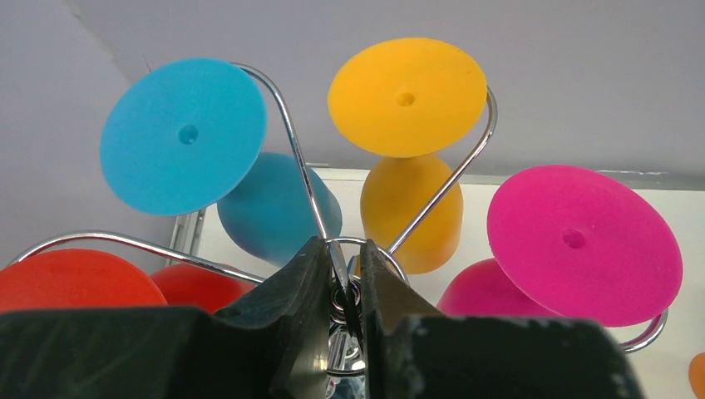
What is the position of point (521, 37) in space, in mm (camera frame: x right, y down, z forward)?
(156, -157, 339)

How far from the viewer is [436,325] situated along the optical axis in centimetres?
3.3

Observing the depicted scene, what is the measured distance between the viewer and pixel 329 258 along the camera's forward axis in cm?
12.6

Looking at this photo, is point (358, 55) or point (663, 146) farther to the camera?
point (663, 146)

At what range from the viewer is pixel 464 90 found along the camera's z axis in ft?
0.537

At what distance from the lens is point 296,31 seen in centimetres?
34.4

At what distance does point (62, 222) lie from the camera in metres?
0.325

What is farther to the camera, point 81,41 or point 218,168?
point 81,41

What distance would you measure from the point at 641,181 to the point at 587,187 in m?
0.525

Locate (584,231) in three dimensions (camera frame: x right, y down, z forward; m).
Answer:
(0.095, 0.012, 0.150)

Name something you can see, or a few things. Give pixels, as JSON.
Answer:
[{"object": "thin wire ring", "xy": [346, 240]}]

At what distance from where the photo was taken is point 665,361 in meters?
0.448

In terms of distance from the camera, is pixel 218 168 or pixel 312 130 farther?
pixel 312 130

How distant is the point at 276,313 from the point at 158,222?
1.594 ft

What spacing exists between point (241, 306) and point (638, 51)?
1.435 ft

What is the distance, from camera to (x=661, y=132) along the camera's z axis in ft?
1.528

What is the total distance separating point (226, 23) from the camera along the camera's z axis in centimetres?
33.8

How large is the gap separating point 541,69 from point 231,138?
1.148ft
